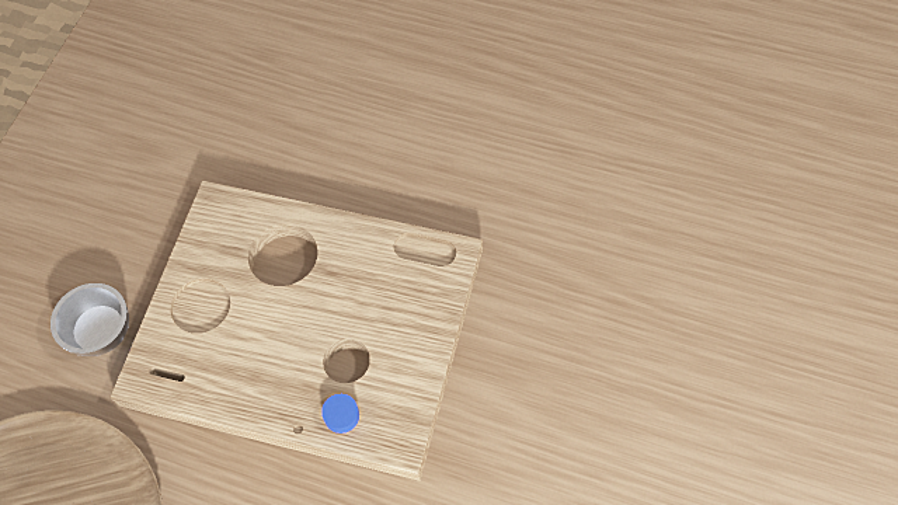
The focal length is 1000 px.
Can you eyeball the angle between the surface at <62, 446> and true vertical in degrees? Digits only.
87
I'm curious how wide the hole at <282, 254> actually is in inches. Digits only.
2.0
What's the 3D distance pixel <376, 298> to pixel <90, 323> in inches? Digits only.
8.3
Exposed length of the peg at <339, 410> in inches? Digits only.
0.4
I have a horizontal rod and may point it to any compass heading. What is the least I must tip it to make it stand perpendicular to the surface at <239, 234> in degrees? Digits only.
90
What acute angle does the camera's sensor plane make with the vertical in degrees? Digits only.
63
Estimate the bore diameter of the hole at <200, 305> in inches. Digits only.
1.7
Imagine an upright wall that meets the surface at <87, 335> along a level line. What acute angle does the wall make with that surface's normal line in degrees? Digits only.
0
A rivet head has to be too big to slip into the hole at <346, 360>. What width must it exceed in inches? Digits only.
1.3
